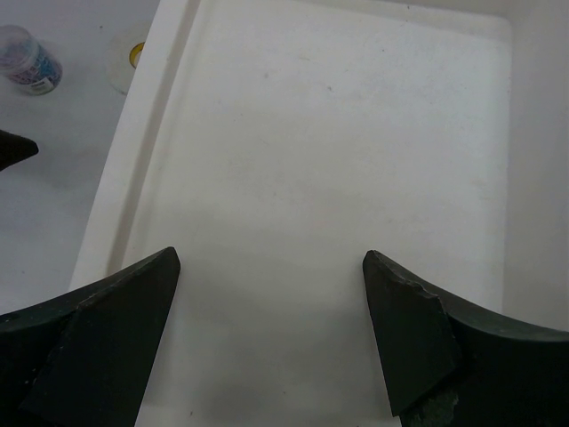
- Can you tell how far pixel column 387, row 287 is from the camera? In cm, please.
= 11.8
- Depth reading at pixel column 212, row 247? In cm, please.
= 15.2
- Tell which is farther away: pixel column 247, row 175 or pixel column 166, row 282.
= pixel column 247, row 175
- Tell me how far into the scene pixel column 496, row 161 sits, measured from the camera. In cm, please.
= 15.9
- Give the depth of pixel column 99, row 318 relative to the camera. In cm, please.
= 8.7
